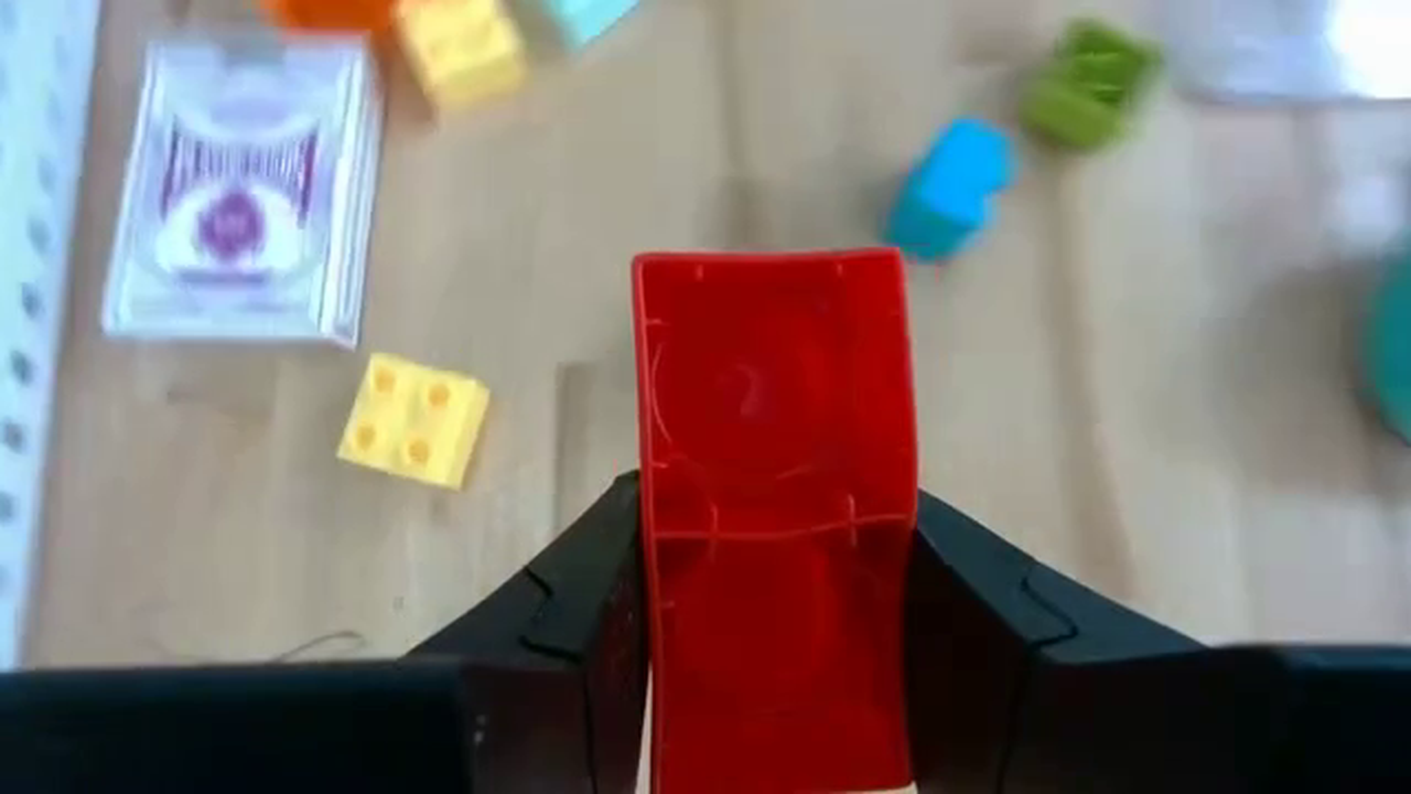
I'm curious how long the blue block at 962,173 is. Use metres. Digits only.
0.044
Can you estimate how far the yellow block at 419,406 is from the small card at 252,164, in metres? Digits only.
0.093
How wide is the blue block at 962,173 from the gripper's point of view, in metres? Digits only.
0.025
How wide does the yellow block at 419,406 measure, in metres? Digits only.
0.034
